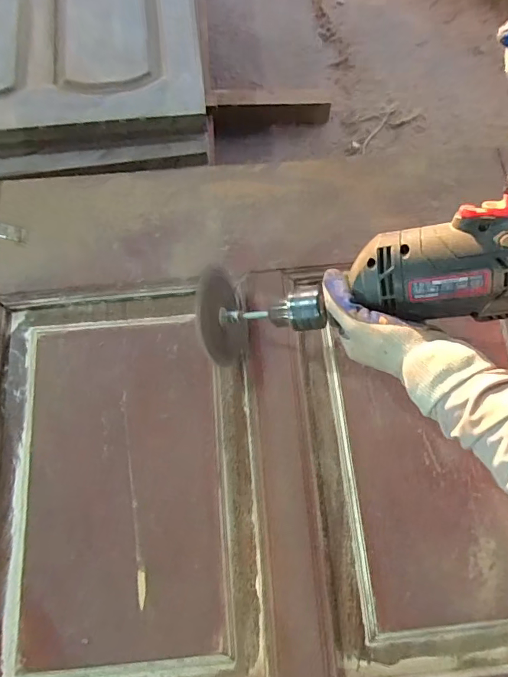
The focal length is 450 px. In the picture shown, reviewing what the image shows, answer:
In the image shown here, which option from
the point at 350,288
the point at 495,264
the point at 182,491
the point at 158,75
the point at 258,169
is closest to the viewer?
the point at 495,264

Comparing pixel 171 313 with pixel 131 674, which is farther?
pixel 171 313

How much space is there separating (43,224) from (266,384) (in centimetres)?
34.7

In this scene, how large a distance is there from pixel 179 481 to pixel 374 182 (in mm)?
453

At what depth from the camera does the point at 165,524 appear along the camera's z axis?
0.46 m

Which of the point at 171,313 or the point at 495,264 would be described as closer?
the point at 495,264

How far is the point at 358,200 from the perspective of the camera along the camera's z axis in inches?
23.65

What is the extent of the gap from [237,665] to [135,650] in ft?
0.33

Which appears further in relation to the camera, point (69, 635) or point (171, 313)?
point (171, 313)

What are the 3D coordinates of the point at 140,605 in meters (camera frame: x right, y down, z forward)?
(-0.111, 0.262, 0.420)

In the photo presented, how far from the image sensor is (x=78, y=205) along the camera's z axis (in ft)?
1.95

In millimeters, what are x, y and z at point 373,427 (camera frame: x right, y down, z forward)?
(134, 100, 494)

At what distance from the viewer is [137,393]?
503 mm

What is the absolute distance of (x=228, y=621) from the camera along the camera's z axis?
1.385 feet

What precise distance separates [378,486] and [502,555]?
0.14 m

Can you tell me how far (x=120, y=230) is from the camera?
58.4cm

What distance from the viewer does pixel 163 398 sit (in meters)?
0.50

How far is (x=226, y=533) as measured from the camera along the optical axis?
0.46 metres

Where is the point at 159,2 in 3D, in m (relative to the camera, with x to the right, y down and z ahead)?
(-0.270, -0.954, 1.373)

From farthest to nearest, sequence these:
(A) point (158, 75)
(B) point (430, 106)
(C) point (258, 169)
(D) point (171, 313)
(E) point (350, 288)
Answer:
(B) point (430, 106)
(A) point (158, 75)
(C) point (258, 169)
(D) point (171, 313)
(E) point (350, 288)

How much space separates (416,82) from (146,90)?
3.399 feet

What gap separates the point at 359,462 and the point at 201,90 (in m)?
1.14

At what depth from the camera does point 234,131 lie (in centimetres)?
164.3
